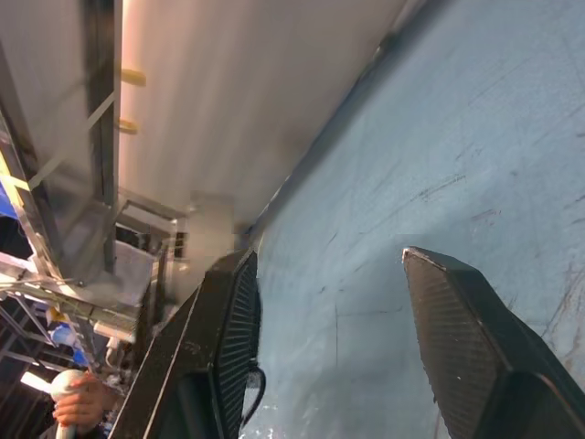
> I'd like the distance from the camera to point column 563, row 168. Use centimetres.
17.4 centimeters
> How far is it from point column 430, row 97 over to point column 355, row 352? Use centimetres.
24.5 centimeters
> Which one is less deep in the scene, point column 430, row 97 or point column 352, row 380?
point column 352, row 380
